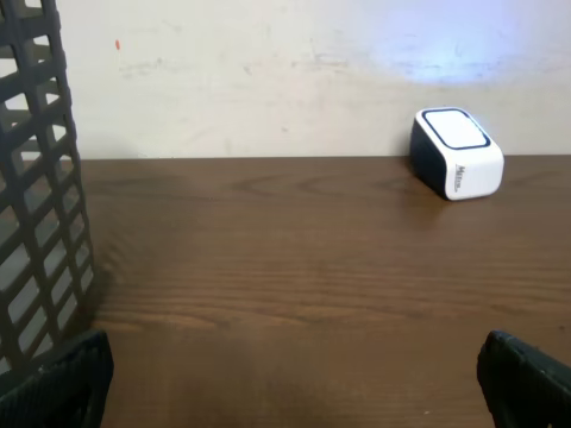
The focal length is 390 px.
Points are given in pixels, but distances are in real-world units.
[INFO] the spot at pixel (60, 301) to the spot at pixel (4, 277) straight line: 6cm
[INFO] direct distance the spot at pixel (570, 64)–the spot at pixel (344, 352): 58cm
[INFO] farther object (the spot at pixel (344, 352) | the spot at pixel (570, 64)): The spot at pixel (570, 64)
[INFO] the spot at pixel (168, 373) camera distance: 29cm
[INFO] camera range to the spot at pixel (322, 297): 35cm
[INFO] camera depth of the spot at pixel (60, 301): 28cm
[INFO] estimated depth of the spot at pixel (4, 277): 23cm
